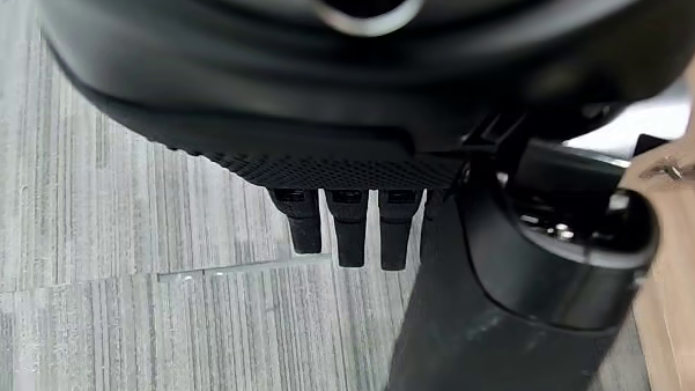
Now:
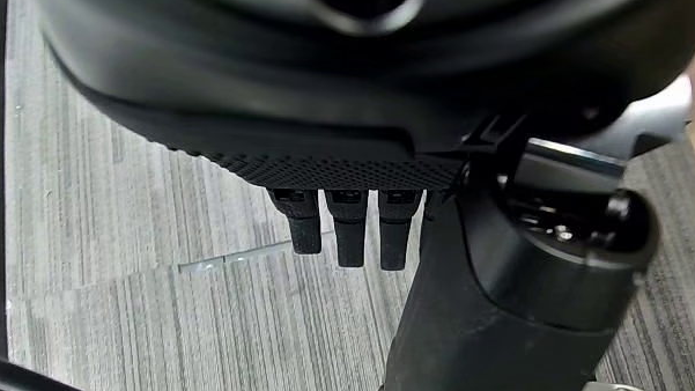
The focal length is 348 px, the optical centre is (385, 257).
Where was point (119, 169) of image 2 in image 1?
[102, 174]
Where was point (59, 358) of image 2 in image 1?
[26, 353]
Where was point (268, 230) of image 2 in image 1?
[249, 249]
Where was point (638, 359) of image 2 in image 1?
hidden
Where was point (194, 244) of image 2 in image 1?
[175, 255]
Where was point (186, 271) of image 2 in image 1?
[165, 280]
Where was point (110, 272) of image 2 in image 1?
[86, 274]
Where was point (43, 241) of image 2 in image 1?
[15, 236]
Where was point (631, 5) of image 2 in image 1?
on the gripper
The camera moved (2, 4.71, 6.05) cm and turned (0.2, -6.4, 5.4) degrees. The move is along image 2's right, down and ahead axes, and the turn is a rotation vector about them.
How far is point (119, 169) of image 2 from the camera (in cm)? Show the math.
In image 1: (102, 174)
Lens distortion: small
Corrected for the turn = (102, 174) rotated by (-0.2, 6.4, -5.4) degrees = (156, 205)
Parallax in x = 156 − 119 = 37 px
Pixels from centre = 156 − 385 = -229 px
Depth = (focal length × move right − pixels from centre × move ahead) ÷ parallax = (348 × 2 − (-229) × 6.05) ÷ 37 = (696 − (-1385.45)) ÷ 37 = 2081.45 ÷ 37 = 56.3 cm
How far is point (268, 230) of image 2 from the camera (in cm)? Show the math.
In image 1: (249, 249)
Lens distortion: small
Corrected for the turn = (249, 249) rotated by (-0.2, 6.4, -5.4) degrees = (292, 261)
Parallax in y = 261 − 230 = 31 px
Pixels from centre = 261 − 257 = 4 px
Depth = (focal length × move down − pixels from centre × move ahead) ÷ parallax = (348 × 4.71 − 4 × 6.05) ÷ 31 = (1639.08 − 24.2) ÷ 31 = 1614.88 ÷ 31 = 52.1 cm
